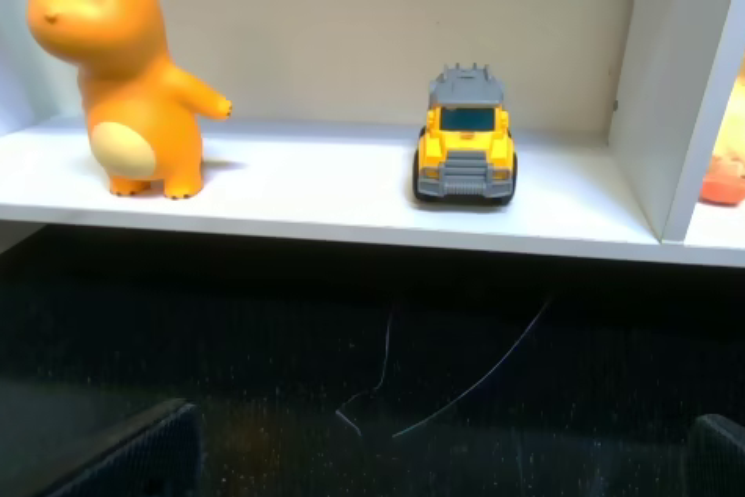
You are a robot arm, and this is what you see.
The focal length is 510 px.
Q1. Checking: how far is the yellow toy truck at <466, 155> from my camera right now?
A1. about 0.290 m

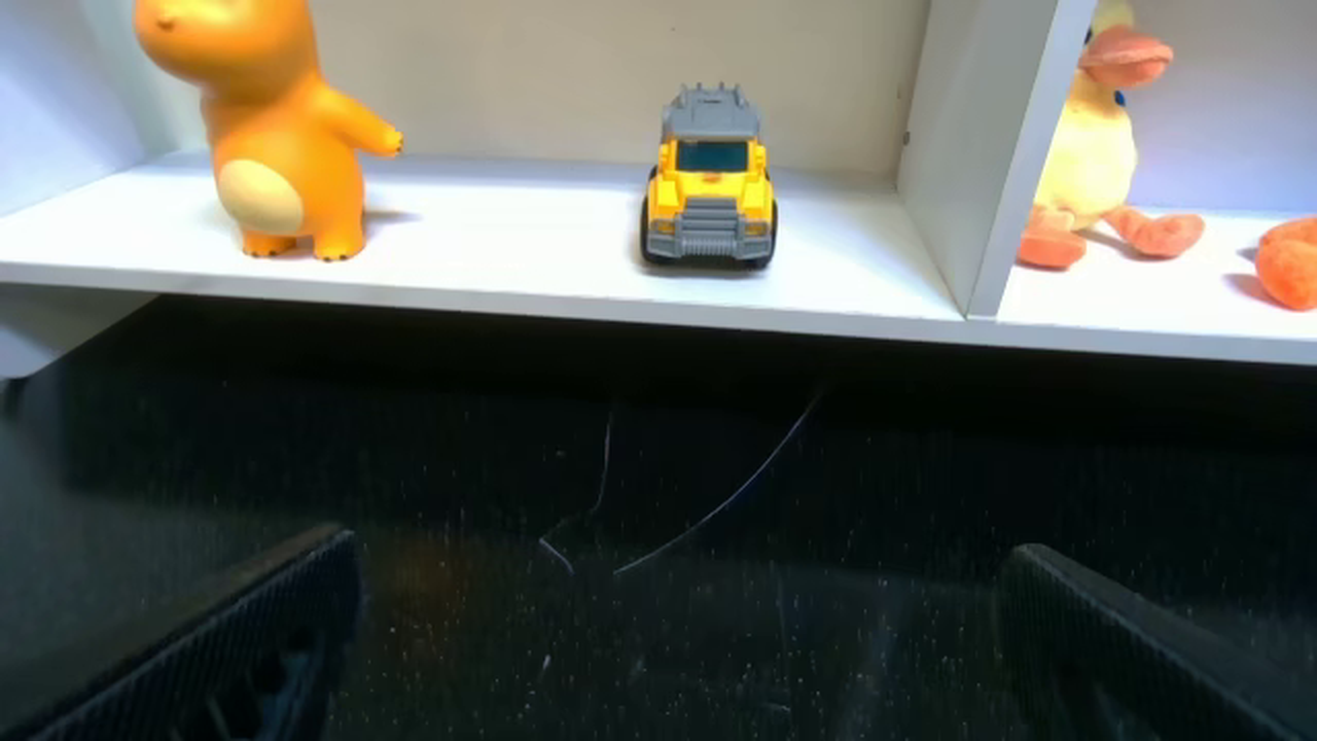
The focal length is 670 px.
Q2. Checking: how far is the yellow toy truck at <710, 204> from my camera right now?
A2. about 0.289 m

